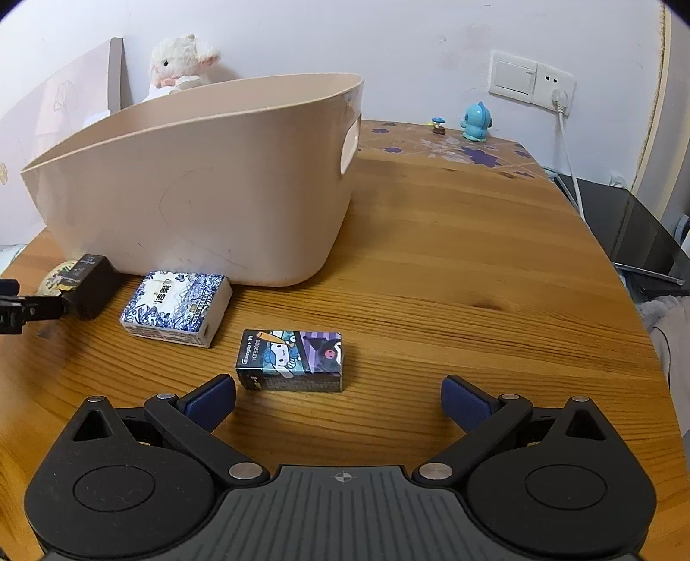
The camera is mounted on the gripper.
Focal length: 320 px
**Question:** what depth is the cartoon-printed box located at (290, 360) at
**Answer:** ~15.1 cm

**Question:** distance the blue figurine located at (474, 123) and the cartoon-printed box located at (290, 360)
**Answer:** ~50.9 cm

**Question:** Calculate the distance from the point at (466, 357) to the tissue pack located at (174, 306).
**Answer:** ~17.3 cm

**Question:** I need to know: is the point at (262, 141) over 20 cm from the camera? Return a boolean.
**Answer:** false

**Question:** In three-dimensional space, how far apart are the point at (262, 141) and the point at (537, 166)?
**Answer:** ~46.8 cm

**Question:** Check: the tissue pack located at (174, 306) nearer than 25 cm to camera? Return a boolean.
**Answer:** true

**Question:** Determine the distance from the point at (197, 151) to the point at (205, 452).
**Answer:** ~13.0 cm

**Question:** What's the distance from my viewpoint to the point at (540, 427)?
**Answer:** ~7.8 cm

